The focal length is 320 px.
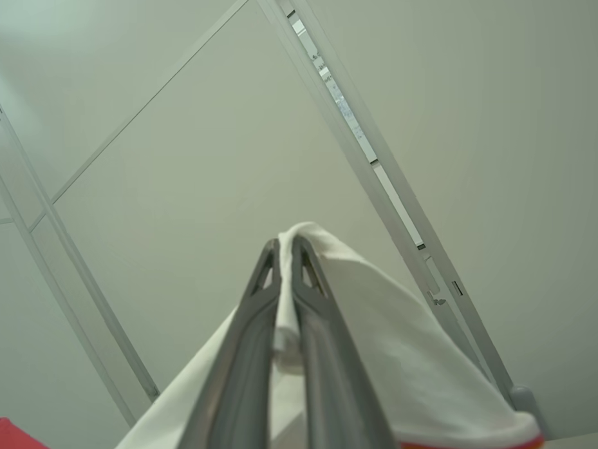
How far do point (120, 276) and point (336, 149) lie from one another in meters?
0.820

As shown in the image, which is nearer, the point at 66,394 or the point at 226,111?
the point at 226,111

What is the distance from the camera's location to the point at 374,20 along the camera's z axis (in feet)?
2.045

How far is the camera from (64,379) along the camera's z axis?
2.830 feet

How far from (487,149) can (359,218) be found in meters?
0.271

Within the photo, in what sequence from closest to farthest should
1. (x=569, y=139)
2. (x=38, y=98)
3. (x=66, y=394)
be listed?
1. (x=569, y=139)
2. (x=66, y=394)
3. (x=38, y=98)

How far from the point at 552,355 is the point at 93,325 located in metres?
1.236

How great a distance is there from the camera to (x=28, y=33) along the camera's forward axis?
93.6 centimetres

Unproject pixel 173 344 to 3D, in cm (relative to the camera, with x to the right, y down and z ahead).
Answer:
(-40.5, 38.7, 99.8)

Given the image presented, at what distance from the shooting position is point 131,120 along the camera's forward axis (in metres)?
0.876

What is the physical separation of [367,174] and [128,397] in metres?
1.025

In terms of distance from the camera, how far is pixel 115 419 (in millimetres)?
930

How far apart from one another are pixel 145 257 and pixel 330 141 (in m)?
0.671

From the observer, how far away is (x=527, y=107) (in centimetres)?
56.2

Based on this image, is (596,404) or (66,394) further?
(66,394)

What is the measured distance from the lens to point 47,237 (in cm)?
103.1

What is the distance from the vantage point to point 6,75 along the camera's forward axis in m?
1.017

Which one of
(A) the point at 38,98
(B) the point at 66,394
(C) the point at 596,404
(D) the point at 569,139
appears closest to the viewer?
(D) the point at 569,139

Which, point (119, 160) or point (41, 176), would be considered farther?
point (41, 176)

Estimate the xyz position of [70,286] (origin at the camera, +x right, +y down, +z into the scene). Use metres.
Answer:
(-0.765, 0.210, 1.003)

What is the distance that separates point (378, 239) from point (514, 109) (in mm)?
339

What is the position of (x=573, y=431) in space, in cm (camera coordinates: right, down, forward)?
(54.6, 41.3, 64.1)

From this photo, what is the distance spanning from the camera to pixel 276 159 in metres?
0.753
